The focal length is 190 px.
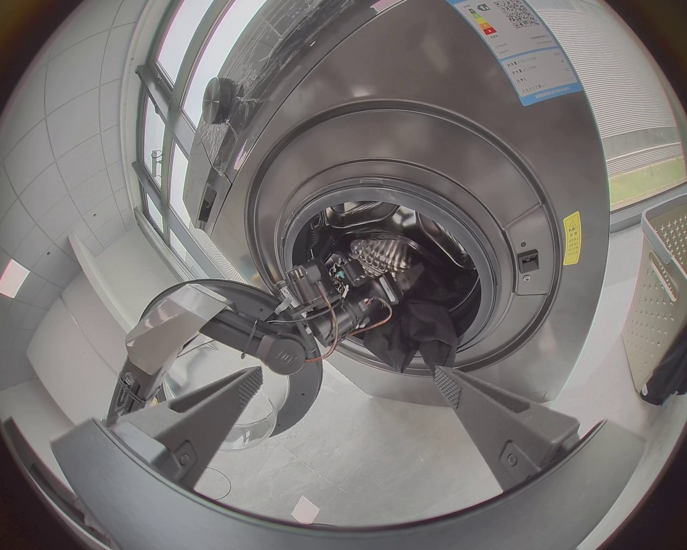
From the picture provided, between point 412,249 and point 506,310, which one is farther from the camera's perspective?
point 412,249

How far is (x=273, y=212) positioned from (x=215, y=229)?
0.177 meters

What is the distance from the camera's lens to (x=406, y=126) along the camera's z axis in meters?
0.118

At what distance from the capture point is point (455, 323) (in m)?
0.287

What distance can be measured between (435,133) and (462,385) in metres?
0.166

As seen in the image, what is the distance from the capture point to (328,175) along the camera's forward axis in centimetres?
17.8

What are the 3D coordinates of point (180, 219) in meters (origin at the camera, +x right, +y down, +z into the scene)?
(-2.086, -0.705, 1.838)

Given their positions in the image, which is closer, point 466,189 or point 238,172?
point 466,189

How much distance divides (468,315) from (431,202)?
0.681 feet

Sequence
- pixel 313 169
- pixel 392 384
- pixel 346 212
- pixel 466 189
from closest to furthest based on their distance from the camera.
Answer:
pixel 466 189, pixel 313 169, pixel 392 384, pixel 346 212

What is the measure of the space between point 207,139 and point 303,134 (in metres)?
0.163

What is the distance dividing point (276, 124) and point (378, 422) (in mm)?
754

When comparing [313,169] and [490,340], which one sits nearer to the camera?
[313,169]

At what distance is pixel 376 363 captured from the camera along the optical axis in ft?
1.320

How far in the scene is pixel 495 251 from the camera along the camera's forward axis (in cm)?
15.2

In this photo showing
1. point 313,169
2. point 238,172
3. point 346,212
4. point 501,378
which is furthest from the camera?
point 346,212

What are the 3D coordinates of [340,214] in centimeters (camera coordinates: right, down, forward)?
(-1.0, -18.3, 55.2)

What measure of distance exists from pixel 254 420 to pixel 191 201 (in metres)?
0.536

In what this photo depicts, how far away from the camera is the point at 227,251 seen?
35.8 cm

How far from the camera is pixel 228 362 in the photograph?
0.295 metres

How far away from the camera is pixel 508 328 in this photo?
19.2 centimetres

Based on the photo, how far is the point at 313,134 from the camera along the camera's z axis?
5.87 inches

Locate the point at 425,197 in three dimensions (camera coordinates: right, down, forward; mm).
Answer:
(73, -69, 151)
